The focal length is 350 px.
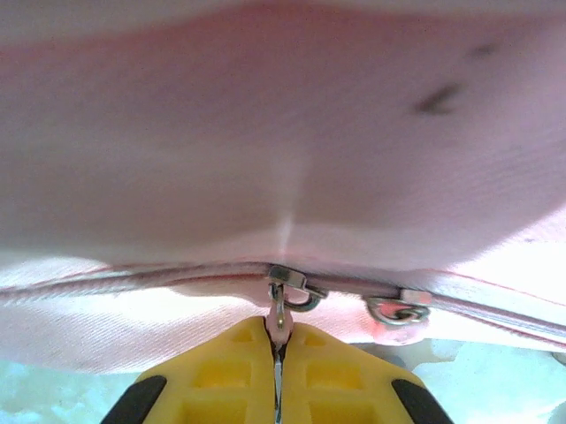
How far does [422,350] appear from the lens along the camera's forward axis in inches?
7.05

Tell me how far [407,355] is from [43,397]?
0.694ft

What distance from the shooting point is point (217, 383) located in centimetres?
7.5

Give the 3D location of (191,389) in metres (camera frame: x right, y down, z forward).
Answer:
(-0.016, 0.032, 0.063)

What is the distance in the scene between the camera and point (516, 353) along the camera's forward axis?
6.81 inches

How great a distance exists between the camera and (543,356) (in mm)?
171

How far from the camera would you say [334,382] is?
74 mm

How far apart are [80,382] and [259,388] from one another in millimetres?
194

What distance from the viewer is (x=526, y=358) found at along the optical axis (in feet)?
0.564

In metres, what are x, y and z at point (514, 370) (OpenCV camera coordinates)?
(0.119, 0.078, 0.172)

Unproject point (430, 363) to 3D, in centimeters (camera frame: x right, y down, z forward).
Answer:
(7.9, 7.7, 17.8)

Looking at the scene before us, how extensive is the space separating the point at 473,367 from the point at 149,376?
17.2 centimetres

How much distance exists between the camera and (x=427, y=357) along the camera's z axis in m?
0.178

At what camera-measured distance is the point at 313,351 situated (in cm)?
7.5

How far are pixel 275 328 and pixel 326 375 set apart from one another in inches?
0.70

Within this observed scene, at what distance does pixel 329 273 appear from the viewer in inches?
5.16
